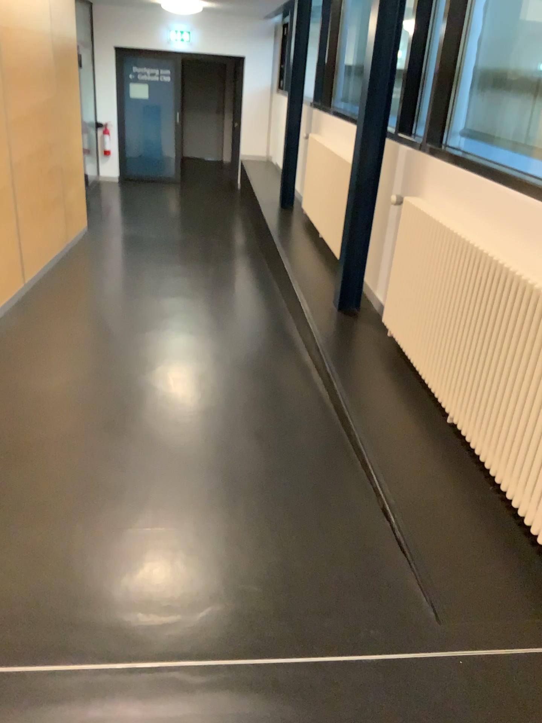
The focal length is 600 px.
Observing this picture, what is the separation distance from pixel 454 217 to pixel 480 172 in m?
0.24

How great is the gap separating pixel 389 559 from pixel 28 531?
1227mm

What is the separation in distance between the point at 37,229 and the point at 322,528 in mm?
3712

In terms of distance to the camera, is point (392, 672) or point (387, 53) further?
point (387, 53)

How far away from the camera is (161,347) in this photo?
3775mm

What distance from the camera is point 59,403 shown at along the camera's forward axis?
2969mm

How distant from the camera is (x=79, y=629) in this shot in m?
1.67

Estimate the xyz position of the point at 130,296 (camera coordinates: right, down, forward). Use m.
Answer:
(-1.10, -0.45, 4.75)

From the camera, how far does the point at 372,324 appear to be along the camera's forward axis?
3.90 meters

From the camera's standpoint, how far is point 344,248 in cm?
399

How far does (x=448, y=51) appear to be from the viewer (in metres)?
3.51

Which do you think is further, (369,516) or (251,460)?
(251,460)

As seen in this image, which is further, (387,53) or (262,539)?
(387,53)

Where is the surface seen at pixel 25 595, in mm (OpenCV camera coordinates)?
(-719, 712, 1779)

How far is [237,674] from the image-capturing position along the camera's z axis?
5.17ft

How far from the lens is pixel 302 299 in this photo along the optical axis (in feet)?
14.2

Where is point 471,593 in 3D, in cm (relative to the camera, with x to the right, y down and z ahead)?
(63, 75, 189)

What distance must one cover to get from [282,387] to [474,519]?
1380 mm

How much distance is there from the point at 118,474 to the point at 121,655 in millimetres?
905

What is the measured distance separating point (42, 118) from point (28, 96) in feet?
1.20

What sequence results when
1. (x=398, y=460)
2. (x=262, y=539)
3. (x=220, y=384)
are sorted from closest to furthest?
(x=262, y=539), (x=398, y=460), (x=220, y=384)

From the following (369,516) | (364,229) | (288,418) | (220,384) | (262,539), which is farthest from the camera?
(364,229)

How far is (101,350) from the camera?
3666mm
